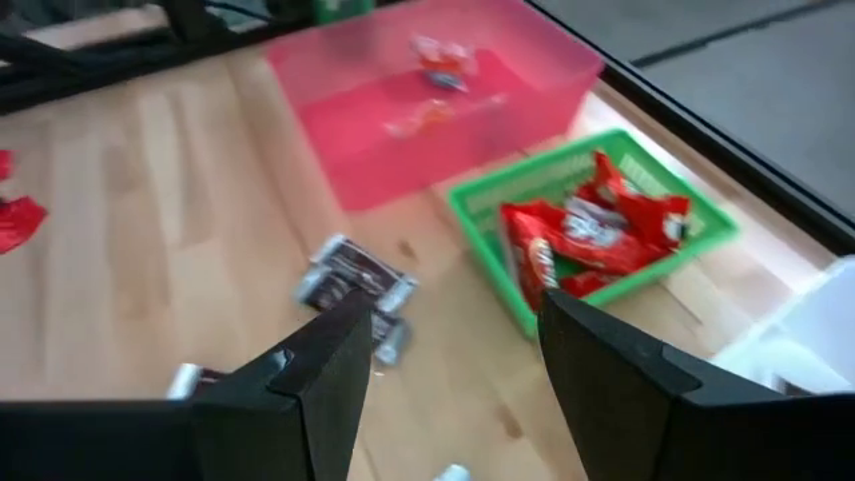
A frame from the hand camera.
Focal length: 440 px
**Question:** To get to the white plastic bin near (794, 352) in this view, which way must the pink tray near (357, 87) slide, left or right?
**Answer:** right

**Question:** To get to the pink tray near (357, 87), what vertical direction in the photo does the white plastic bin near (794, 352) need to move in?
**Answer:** up

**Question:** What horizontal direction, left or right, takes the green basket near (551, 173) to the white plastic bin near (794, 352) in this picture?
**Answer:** right

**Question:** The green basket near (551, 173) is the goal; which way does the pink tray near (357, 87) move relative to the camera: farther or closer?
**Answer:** closer

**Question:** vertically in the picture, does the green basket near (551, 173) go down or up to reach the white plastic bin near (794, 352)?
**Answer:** down

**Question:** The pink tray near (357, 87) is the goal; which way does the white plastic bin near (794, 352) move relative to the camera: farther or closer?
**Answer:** farther

